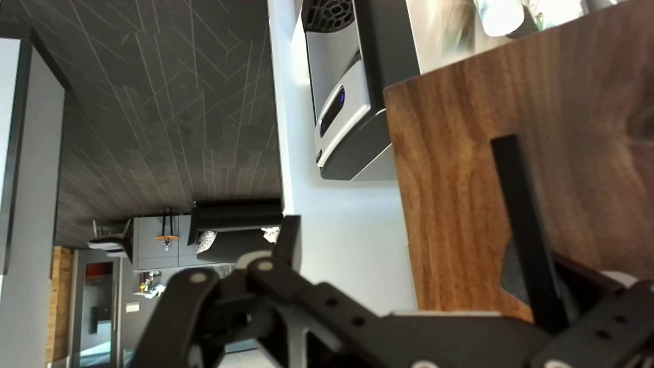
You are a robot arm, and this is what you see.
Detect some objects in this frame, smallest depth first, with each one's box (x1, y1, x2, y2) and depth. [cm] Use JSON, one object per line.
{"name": "black and white appliance", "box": [301, 0, 419, 180], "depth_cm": 61.1}
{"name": "black sofa", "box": [188, 199, 284, 263], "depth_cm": 529.0}
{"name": "patterned cushion", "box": [196, 231, 217, 254], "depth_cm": 538.1}
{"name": "gray cabinet", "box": [133, 215, 213, 271], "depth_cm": 560.5}
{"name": "black chair", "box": [87, 219, 133, 262], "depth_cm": 568.4}
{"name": "brown wooden board", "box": [45, 246, 73, 363], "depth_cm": 667.7}

